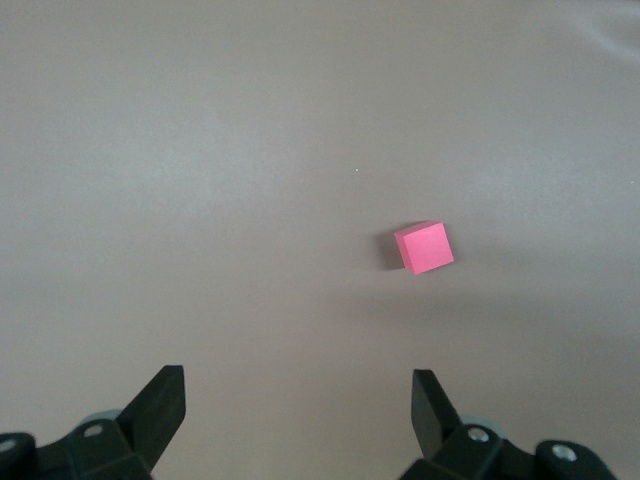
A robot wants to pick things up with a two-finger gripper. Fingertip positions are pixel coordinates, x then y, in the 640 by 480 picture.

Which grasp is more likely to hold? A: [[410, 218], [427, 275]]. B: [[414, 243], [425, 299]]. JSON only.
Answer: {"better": "A", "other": "finger_hits_object"}

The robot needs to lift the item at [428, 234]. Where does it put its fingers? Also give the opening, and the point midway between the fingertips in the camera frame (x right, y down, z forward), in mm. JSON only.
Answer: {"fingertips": [[410, 221], [431, 271]], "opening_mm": 82, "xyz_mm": [146, 4, 577]}

